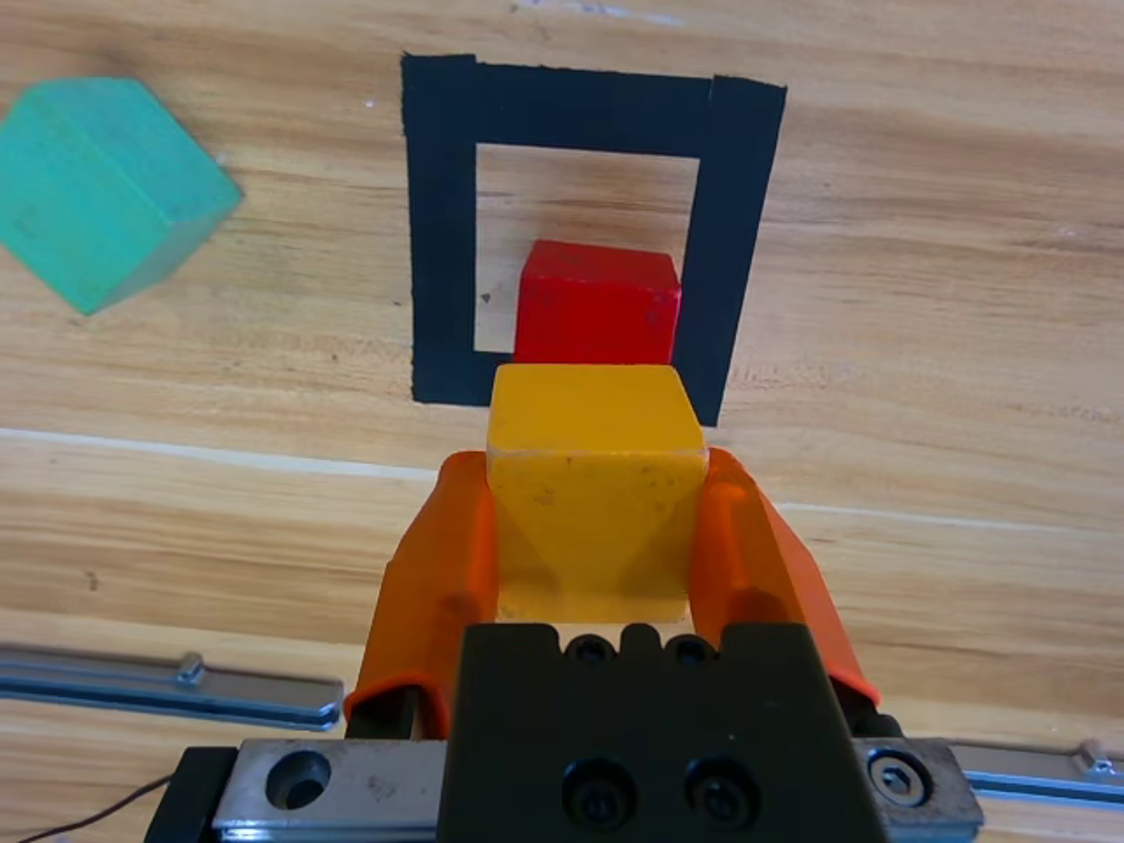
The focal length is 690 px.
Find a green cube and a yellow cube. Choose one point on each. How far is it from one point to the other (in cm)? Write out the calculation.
Green cube: pixel (111, 194), depth ~ 16.3 cm
Yellow cube: pixel (594, 446), depth ~ 12.3 cm
Offset in the image plane ~ 12.9 cm
Depth offset = 16.3 - 12.3 = 4.0 cm
Total distance = sqrt(offset in the image plane**2 + depth offset**2) = sqrt(12.9**2 + 4.0**2) = 13.5 cm
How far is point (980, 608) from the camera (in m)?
0.26
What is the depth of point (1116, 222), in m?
0.19
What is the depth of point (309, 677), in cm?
30.1
